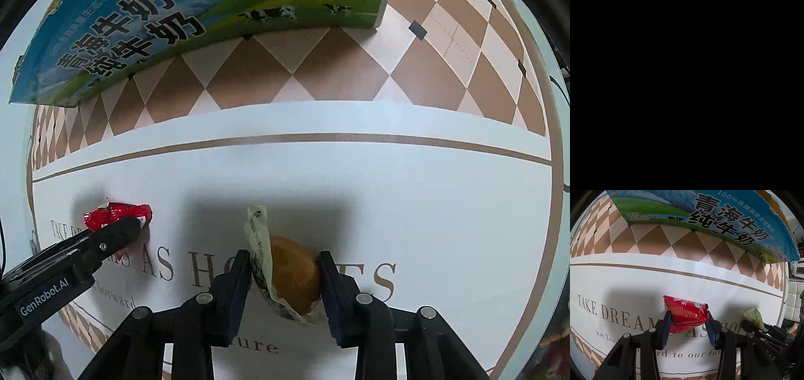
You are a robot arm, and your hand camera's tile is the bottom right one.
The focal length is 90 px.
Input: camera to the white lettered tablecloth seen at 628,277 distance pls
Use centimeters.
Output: Approx. 11.4 centimeters.
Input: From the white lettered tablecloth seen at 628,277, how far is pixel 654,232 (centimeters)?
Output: Approx. 8.3 centimeters.
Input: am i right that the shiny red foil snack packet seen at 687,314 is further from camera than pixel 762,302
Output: No.
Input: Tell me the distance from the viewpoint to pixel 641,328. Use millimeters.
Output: Approx. 123 millimeters.
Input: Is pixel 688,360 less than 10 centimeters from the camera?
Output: No.
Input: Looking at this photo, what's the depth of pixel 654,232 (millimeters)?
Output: Approx. 117 millimeters.
